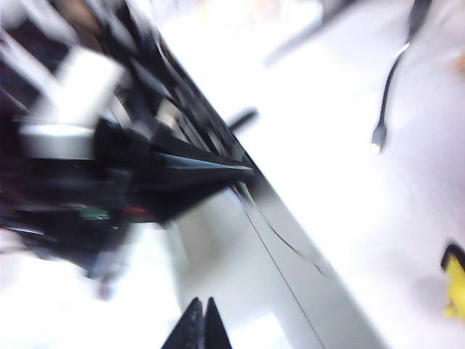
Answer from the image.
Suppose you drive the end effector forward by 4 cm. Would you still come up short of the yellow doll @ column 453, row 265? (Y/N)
Y.
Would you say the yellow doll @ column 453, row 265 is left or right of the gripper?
Right.
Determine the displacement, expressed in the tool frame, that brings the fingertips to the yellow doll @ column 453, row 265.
Right by 14.3 cm, down by 7.7 cm and forward by 8.9 cm.
